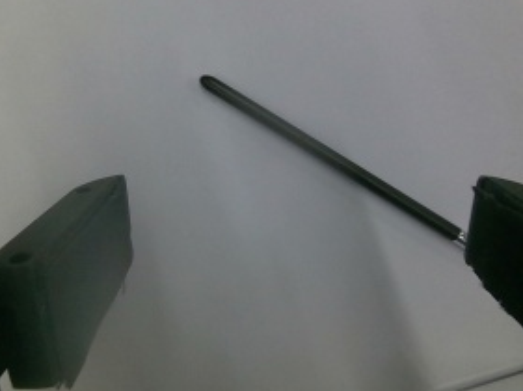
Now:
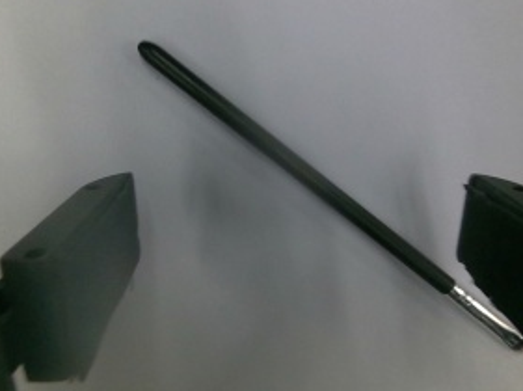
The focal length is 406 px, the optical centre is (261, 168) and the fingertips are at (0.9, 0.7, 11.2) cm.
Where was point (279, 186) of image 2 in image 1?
[312, 172]
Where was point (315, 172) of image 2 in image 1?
[345, 159]
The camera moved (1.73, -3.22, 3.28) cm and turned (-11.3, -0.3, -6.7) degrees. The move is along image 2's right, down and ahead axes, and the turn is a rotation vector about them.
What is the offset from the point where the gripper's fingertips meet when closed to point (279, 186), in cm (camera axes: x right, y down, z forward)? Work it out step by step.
Match in image 1: (312, 172)
Lens distortion: small
With the camera's turn undone = (312, 172) rotated by (11.3, 0.3, 6.7) degrees = (319, 97)
Parallax in y = 97 - 186 = -89 px
Pixels from centre = 97 - 168 = -71 px
Depth = (focal length * move down - pixels from centre * move ahead) / parallax = (406 * (-3.22) - (-71) * 3.28) / (-89) = (-1307.32 - (-232.88)) / (-89) = -1074.44 / (-89) = 12.1 cm
Right of the camera = (x - centre x) * depth / focal length = (279 - 261) * 12.1 / 406 = 0.5 cm
Down from the camera = (y - centre y) * depth / focal length = (186 - 168) * 12.1 / 406 = 0.5 cm
Offset = (right, down, depth) - fingertips = (0.5, 0.5, 12.1) - (0.9, 0.7, 11.2) = (-0.4, -0.2, 0.9) cm
If I closed now, would that point be between the fingertips? maybe
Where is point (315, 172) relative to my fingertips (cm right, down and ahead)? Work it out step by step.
Match in image 1: (345, 159)
Lens distortion: small
With the camera's turn undone = (345, 159) rotated by (11.3, 0.3, 6.7) degrees = (354, 88)
Parallax in y = 88 - 172 = -84 px
Pixels from centre = 88 - 168 = -80 px
Depth = (focal length * move down - pixels from centre * move ahead) / parallax = (406 * (-3.22) - (-80) * 3.28) / (-84) = (-1307.32 - (-262.4)) / (-84) = -1044.92 / (-84) = 12.4 cm
Right of the camera = (x - centre x) * depth / focal length = (315 - 261) * 12.4 / 406 = 1.6 cm
Down from the camera = (y - centre y) * depth / focal length = (172 - 168) * 12.4 / 406 = 0.1 cm
Offset = (right, down, depth) - fingertips = (1.6, 0.1, 12.4) - (0.9, 0.7, 11.2) = (0.7, -0.6, 1.2) cm
If I closed now, would that point be between the fingertips? maybe
